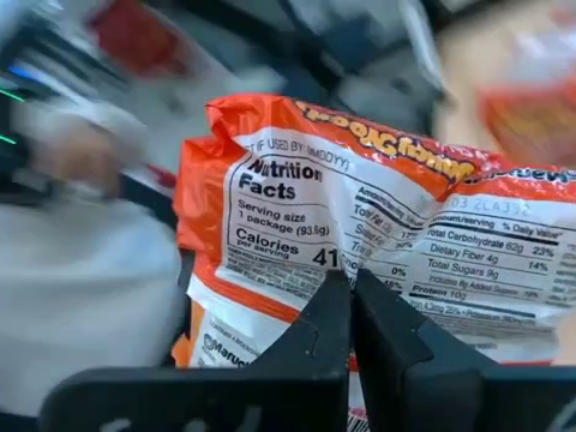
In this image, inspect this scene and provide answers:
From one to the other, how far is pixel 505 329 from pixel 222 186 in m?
0.095

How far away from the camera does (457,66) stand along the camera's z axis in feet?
2.024

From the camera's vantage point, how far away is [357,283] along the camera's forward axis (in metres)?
0.095

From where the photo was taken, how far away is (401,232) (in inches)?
4.34

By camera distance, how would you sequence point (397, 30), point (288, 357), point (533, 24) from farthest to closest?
point (397, 30)
point (533, 24)
point (288, 357)

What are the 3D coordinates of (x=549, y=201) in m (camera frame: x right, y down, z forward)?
(0.075, -0.004, 0.106)

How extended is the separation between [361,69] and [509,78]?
1.260ft

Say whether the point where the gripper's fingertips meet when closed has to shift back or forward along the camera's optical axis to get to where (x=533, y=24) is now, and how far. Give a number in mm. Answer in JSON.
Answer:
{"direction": "forward", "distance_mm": 444}

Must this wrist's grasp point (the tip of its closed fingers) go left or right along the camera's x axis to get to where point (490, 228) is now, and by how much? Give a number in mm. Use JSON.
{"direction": "right", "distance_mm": 40}

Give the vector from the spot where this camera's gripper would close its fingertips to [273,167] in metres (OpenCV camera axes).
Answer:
(-0.022, -0.033, -0.001)

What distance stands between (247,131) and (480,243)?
0.244ft

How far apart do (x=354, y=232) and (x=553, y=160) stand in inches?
17.60

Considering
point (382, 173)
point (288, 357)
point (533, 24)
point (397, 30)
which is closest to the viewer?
point (288, 357)

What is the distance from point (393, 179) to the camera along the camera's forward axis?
4.19 inches

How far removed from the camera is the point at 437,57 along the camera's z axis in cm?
66.1

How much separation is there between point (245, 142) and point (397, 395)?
7.4 cm

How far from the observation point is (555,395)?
33mm

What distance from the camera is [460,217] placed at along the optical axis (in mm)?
109

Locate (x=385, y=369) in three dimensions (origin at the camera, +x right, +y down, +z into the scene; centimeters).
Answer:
(1.8, 2.8, 6.9)

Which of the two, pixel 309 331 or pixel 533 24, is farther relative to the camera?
pixel 533 24

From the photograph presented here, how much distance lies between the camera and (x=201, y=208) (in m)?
0.114

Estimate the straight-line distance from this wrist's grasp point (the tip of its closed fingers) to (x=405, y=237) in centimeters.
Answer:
2.1

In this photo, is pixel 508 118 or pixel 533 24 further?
pixel 533 24

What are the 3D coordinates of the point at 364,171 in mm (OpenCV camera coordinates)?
(21, -12, 106)

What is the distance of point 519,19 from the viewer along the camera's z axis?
57.6 cm

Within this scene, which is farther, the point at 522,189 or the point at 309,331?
the point at 522,189

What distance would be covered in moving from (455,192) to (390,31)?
753 mm
